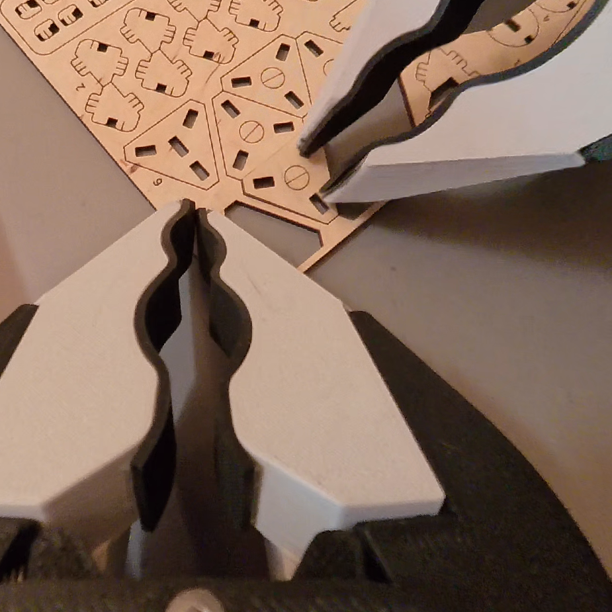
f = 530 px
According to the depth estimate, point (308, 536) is 7.3 centimeters from the camera.
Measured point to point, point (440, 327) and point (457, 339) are 0.6 centimeters apart.
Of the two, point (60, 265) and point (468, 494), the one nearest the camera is point (468, 494).
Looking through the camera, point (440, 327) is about 16.5 centimeters away.
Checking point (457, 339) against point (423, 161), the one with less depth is point (423, 161).
